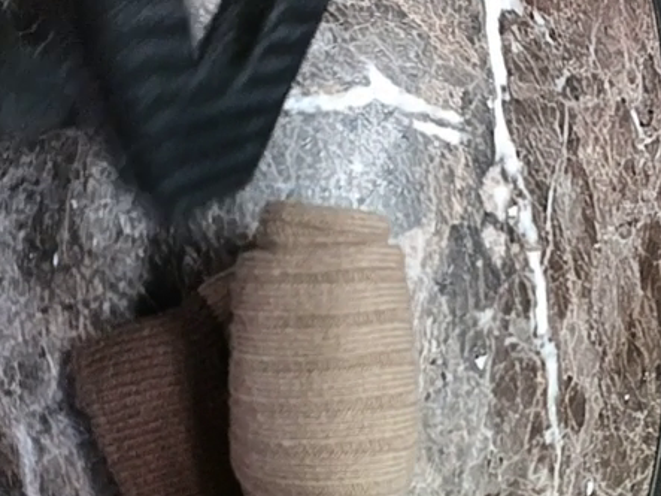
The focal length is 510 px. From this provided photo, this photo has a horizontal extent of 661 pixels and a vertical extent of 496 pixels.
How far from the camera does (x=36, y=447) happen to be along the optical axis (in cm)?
8.6

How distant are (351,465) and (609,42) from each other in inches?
6.91

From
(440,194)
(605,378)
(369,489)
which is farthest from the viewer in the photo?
(605,378)

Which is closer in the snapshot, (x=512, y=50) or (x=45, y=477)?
(x=45, y=477)

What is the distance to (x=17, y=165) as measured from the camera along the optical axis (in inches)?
3.52

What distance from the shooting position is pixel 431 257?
12.4cm

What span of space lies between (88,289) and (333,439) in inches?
2.20

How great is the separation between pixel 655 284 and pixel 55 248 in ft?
0.618

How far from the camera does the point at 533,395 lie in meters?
0.135

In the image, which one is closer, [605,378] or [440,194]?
[440,194]

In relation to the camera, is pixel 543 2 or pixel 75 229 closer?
pixel 75 229

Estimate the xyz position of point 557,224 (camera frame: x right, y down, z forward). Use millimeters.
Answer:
(67, -7, 143)

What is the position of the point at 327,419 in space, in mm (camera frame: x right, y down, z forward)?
(0, 26, 76)

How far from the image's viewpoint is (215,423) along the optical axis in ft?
0.302

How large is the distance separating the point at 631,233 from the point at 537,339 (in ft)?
0.196

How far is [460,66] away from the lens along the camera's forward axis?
13.3 centimetres

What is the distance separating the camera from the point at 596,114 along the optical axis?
0.508 feet

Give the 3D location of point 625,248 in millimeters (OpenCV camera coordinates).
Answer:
(101, 0, 156)

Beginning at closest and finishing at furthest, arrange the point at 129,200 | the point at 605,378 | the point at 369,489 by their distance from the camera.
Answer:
1. the point at 369,489
2. the point at 129,200
3. the point at 605,378

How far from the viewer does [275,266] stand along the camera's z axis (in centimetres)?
8.2

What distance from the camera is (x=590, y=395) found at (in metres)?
0.145

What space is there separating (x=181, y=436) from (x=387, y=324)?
43 mm

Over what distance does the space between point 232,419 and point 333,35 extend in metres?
0.090
